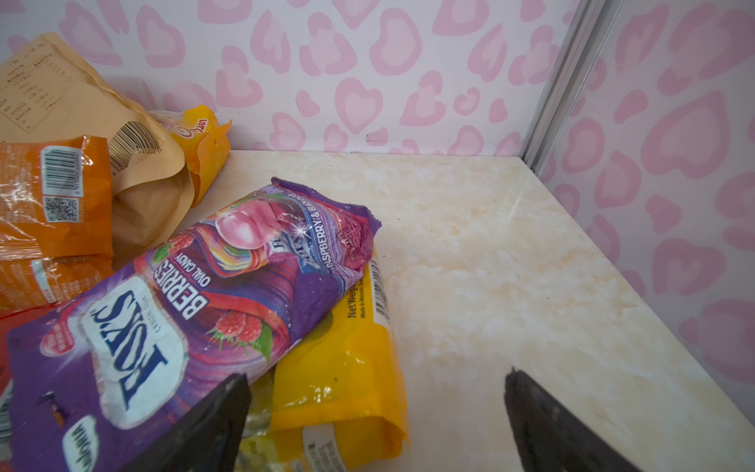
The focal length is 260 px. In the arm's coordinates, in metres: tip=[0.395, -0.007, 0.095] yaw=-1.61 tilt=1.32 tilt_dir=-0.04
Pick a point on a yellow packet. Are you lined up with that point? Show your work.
Yellow packet: at (195, 128)
Going straight down, the gripper lands at: (371, 407)
Offset right in the picture ≈ -0.216 m
Offset up in the picture ≈ 0.289 m
Picture right, in the arm's axes = (cos(yaw), sin(yaw)) = (cos(-1.61), sin(-1.61)) = (-0.039, -0.999)
Picture up, in the arm's axes = (-sin(yaw), cos(yaw)) = (0.999, -0.039)
Move = offset right * picture right + offset up * picture up = -0.216 * (-0.039, -0.999) + 0.289 * (0.999, -0.039) = (0.297, 0.205) m
New position = tip + move = (0.395, -0.007) + (0.297, 0.205) = (0.692, 0.198) m
Length of the move = sqrt(0.297^2 + 0.205^2) = 0.361 m
Lined up (within 0.02 m)? 0.361 >= 0.02, so no
